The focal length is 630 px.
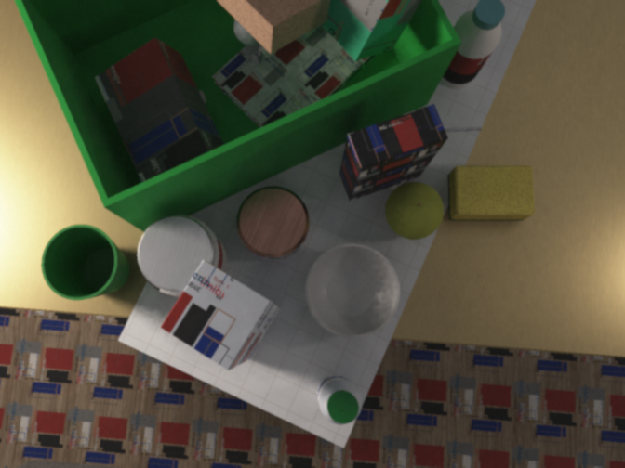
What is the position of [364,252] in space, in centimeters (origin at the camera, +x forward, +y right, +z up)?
(73.1, 6.0, -2.1)

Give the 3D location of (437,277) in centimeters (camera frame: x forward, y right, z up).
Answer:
(75.5, 14.9, -5.2)

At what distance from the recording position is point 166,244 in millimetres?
650

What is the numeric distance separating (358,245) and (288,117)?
0.614 feet

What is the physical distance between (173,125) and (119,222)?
150mm

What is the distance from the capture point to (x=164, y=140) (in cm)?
69.4

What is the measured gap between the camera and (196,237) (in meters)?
0.652

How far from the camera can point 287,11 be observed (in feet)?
1.987

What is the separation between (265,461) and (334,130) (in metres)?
1.032

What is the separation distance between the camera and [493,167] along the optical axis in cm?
73.4

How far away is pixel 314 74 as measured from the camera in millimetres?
768

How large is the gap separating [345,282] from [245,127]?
0.228m

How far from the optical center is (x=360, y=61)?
77.1 centimetres

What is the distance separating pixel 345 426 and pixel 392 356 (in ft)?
2.698

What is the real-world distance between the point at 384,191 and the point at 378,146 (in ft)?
0.521

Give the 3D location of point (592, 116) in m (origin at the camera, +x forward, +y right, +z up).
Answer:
(0.788, 0.345, 0.145)

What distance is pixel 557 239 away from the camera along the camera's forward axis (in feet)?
2.506

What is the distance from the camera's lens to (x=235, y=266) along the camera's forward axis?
29.58 inches
